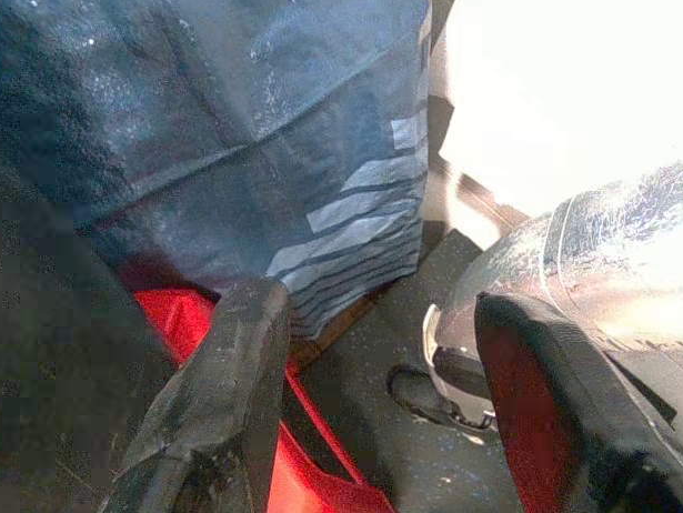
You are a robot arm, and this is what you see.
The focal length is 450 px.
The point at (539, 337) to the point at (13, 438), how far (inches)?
5.6 inches

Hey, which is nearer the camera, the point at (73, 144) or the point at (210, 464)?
The point at (210, 464)

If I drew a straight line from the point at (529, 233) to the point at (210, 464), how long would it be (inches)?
10.5 inches

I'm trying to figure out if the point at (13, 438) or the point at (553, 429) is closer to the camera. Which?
The point at (553, 429)

